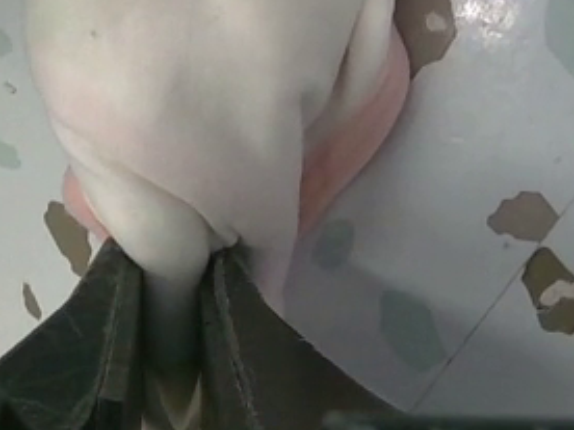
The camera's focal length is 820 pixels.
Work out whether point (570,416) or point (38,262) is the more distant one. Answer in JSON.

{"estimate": "point (38,262)"}

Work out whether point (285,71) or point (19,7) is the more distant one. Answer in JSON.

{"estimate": "point (19,7)"}

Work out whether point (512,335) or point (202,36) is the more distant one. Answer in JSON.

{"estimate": "point (512,335)"}

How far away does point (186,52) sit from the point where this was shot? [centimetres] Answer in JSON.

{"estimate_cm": 11.3}

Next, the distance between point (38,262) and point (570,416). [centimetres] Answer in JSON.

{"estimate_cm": 12.9}

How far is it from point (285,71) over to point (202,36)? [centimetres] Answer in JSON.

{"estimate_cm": 1.3}

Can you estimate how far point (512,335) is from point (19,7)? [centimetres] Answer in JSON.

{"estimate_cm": 12.7}

